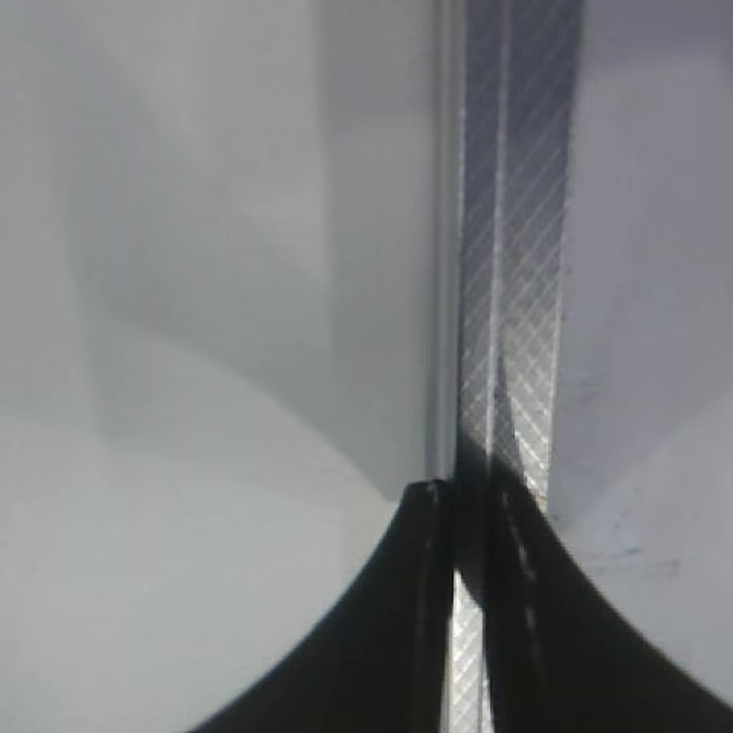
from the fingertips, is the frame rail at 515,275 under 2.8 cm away No.
